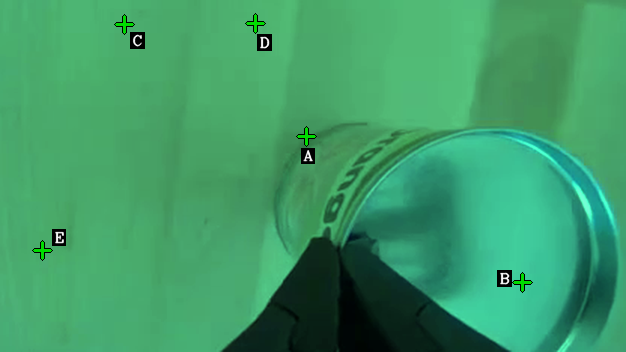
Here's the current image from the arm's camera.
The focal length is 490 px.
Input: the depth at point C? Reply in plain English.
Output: That's 22.2 cm.
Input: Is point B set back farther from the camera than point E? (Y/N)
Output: N
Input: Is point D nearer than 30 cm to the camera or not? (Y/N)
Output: Y
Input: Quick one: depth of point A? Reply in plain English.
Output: Depth: 23.9 cm.
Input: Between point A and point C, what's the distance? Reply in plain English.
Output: It comes to 10.0 cm.
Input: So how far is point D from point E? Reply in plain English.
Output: It comes to 15.1 cm.
